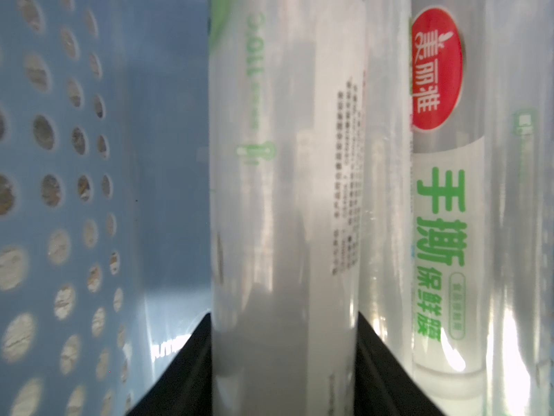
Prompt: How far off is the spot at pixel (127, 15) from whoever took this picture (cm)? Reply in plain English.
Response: Relative to the camera, the spot at pixel (127, 15) sits at a depth of 10.2cm.

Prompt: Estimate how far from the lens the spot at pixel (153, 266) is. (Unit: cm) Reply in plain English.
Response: The scene depth at the spot at pixel (153, 266) is 12.1cm.

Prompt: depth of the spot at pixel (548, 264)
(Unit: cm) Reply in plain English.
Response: Seen from the camera, the spot at pixel (548, 264) lies at a depth of 12.2cm.

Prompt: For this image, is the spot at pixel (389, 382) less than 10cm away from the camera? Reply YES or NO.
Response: YES

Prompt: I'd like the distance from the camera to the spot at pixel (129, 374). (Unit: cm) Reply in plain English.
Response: The spot at pixel (129, 374) sits 12.1cm from the camera.

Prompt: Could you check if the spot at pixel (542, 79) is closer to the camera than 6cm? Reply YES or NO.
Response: NO

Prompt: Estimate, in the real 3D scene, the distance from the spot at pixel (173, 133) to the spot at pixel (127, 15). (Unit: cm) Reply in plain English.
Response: The actual distance between the spot at pixel (173, 133) and the spot at pixel (127, 15) is close to 5.0cm.

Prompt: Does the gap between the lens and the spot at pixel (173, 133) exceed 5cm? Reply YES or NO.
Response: YES

